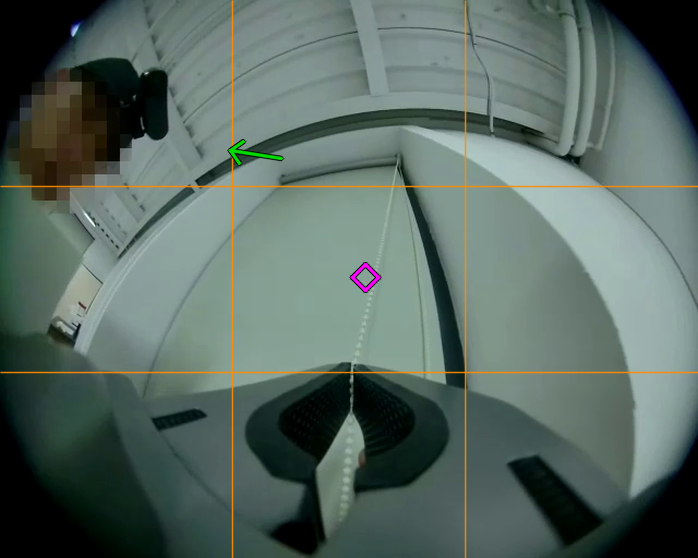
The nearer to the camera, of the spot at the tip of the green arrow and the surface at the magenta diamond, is the surface at the magenta diamond.
